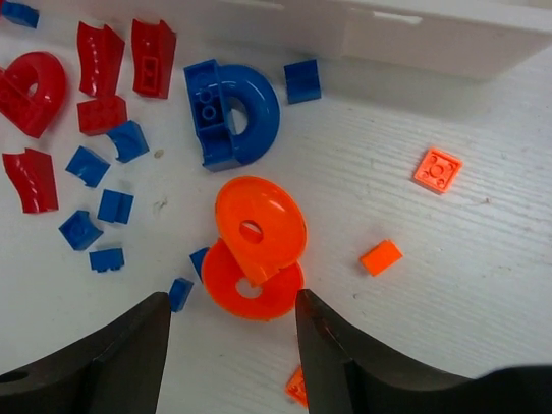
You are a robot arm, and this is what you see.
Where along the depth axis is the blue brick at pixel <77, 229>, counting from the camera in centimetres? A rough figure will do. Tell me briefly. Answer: It's roughly 21 cm from the lens.
